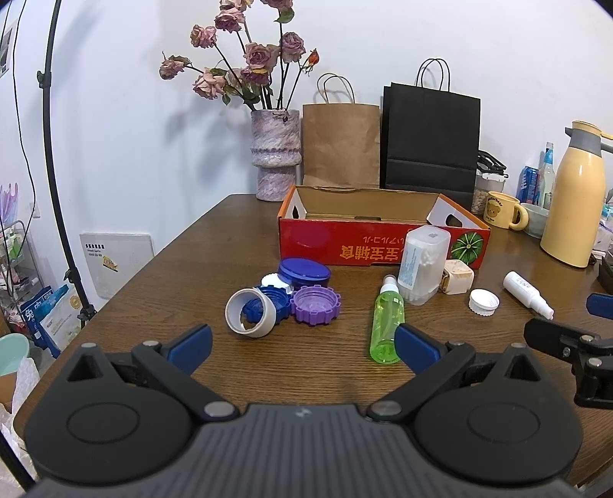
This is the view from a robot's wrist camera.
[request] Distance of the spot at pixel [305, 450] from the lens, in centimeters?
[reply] The camera is 4.6 centimeters from the spot at pixel [305, 450].
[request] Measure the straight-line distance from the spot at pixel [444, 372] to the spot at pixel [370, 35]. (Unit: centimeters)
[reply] My estimate is 85.1 centimeters.
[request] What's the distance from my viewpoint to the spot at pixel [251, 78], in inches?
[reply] 20.8 inches, roughly.
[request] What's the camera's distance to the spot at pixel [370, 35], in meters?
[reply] Somewhere near 0.606 meters.
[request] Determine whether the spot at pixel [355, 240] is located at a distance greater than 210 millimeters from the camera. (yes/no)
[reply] yes
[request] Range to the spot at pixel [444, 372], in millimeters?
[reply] That's 73 millimeters.
